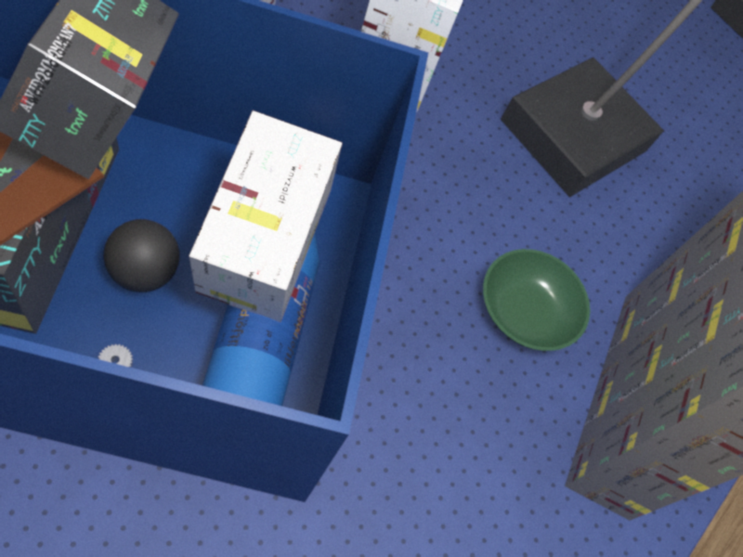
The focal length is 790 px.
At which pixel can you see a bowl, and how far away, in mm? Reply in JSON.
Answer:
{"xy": [536, 300], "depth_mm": 705}

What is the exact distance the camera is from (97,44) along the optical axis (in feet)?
1.645

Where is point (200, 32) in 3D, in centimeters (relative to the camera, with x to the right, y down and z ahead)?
(-13.1, -18.7, 60.4)

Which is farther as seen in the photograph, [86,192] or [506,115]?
[506,115]

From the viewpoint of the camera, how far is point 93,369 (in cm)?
42.3

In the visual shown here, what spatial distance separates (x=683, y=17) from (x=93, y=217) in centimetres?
52.4

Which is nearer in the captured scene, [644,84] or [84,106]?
[84,106]

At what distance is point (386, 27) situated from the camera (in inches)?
23.81

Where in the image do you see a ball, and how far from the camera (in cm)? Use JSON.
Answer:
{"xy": [141, 255], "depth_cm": 58.4}

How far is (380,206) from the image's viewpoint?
56.4cm

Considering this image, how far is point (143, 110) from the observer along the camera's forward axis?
0.697 metres

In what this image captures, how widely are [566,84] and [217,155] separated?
0.353m

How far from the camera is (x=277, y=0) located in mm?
813

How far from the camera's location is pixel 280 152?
1.767 feet

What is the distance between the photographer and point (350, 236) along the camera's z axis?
0.695 metres

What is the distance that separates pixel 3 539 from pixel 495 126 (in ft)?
1.846

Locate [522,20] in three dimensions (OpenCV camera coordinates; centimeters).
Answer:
(16.8, -28.6, 88.0)

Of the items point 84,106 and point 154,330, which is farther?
point 154,330

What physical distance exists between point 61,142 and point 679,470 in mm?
463
